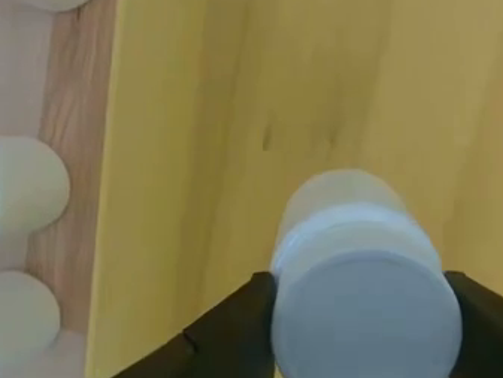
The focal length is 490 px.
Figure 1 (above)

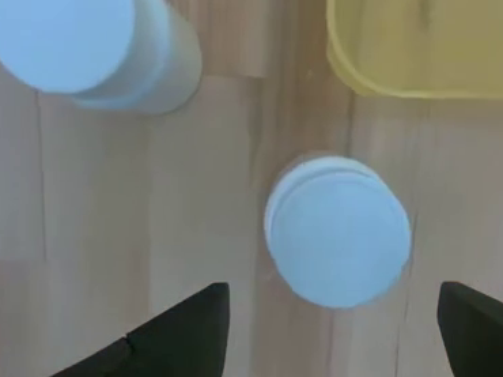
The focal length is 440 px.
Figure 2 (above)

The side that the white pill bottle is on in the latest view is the left.
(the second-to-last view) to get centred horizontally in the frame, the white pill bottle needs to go left.
